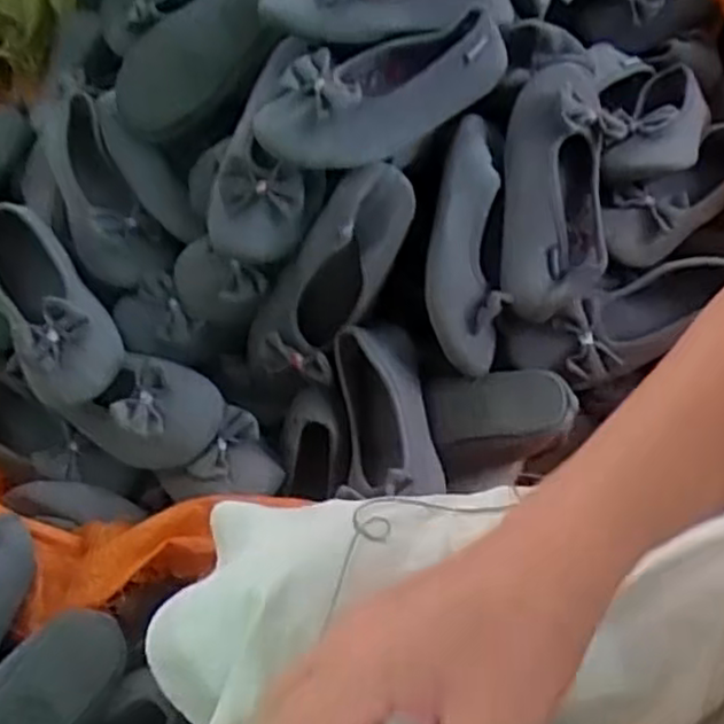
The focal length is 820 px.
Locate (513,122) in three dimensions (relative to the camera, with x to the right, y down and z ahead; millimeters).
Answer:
(139, -220, 751)

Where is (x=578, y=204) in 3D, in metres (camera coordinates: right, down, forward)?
(0.201, -0.145, 0.757)

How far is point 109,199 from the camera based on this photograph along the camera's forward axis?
2.822 feet

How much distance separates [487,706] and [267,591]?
148mm

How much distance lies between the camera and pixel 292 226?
745 mm

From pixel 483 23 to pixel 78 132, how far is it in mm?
443

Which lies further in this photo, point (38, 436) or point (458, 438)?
point (38, 436)

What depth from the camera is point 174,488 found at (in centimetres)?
74.8

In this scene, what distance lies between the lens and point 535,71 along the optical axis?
0.806 meters

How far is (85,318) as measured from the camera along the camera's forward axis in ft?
2.509

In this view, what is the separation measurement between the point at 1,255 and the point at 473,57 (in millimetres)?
495

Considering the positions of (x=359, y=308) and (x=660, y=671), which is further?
(x=359, y=308)

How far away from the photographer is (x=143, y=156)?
89.4 centimetres

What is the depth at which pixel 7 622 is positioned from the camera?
641mm

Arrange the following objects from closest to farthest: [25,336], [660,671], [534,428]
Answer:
[660,671] < [534,428] < [25,336]

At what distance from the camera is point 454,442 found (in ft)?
2.333

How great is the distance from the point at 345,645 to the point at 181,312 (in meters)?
0.580

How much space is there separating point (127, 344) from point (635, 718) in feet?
2.025

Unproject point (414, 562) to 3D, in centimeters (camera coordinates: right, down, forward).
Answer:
(2.6, 9.7, 39.5)

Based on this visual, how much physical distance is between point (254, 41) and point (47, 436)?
45.0 cm

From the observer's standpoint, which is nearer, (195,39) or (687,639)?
(687,639)

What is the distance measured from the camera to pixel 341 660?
0.266m

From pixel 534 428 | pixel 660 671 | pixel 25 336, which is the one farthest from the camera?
pixel 25 336
